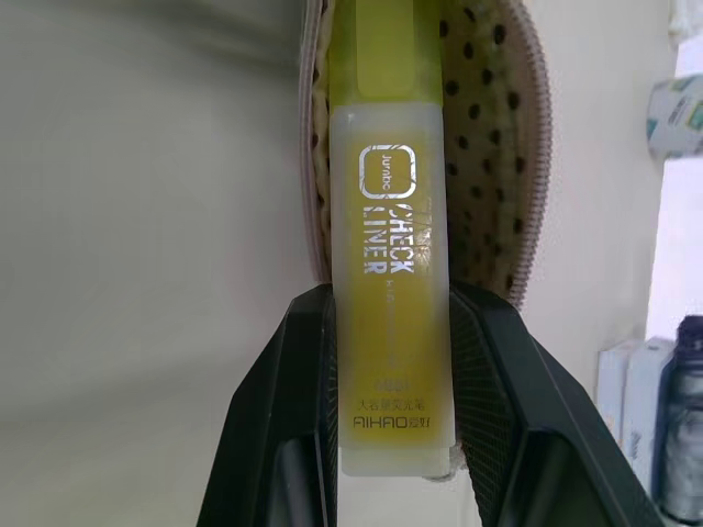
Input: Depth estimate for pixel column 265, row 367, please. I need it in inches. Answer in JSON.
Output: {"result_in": 2.7}
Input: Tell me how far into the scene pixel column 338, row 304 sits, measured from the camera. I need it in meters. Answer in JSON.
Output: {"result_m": 0.090}
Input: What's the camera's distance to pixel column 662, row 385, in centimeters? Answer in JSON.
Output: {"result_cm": 45.4}
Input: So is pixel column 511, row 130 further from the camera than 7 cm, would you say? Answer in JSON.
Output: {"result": true}
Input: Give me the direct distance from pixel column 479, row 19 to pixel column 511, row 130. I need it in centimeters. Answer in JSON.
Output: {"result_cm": 2.6}
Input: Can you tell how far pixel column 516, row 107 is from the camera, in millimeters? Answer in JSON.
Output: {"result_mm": 103}
